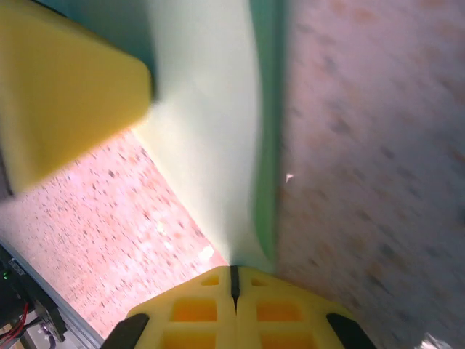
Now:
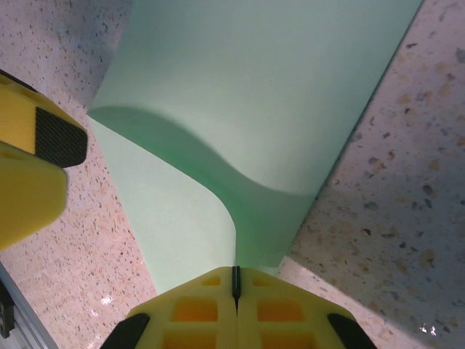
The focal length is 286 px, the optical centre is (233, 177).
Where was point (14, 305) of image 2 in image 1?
[57, 307]
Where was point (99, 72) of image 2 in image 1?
out of view
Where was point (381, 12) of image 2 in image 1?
out of view
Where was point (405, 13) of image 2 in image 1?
out of view
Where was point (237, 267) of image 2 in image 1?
on the gripper
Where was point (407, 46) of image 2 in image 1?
out of view
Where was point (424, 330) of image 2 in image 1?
out of view
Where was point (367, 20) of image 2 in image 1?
out of view
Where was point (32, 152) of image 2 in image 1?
out of view
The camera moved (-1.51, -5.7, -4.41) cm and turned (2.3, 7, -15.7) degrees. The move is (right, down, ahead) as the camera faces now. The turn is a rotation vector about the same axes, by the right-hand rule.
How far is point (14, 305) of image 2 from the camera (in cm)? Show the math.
In image 1: (57, 307)
Lens distortion: small
With the camera's turn undone = (57, 307) rotated by (-2.3, -7, 15.7) degrees = (-34, 270)
Shift in x = -34 − 14 = -48 px
Pixels from centre = -34 − 233 = -267 px
Depth = (focal length × move right − pixels from centre × move ahead) ÷ shift = (286 × (-1.51) − (-267) × (-4.41)) ÷ (-48) = (-431.86 − 1177.47) ÷ (-48) = -1609.33 ÷ (-48) = 33.5 cm
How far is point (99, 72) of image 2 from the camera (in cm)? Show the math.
In image 1: out of view, so can't triangulate
Depth by eye ≈ 15.0 cm
